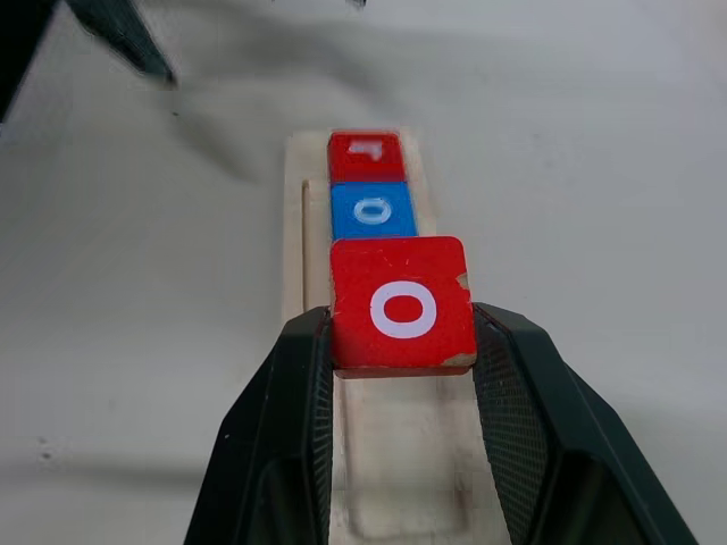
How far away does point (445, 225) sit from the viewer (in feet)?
0.604

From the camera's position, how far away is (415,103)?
22.8 centimetres

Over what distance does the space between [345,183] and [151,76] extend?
0.078m

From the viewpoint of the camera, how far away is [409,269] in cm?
9.8

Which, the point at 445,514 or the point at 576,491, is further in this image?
the point at 445,514

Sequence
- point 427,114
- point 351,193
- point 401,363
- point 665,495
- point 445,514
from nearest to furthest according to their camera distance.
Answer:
point 665,495 < point 401,363 < point 445,514 < point 351,193 < point 427,114

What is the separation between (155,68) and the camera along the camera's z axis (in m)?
0.137

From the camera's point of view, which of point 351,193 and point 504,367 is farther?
point 351,193

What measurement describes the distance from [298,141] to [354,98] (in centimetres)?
4.3

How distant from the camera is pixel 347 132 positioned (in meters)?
0.214

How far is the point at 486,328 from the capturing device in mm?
86

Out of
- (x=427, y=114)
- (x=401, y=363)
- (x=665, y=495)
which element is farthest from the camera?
(x=427, y=114)

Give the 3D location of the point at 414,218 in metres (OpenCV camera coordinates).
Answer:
(0.022, -0.021, 0.174)

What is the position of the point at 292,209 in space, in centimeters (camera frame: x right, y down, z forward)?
(-2.7, -2.6, 18.5)

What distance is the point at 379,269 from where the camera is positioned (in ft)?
0.323

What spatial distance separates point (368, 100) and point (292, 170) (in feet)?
0.206

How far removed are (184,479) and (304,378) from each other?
8.1 cm

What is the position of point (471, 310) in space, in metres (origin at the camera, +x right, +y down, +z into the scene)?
(0.024, 0.008, 0.094)

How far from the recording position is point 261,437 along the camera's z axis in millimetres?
62

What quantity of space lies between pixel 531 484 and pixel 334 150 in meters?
0.157

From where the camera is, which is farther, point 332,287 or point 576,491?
point 332,287

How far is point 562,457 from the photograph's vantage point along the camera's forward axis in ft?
0.193
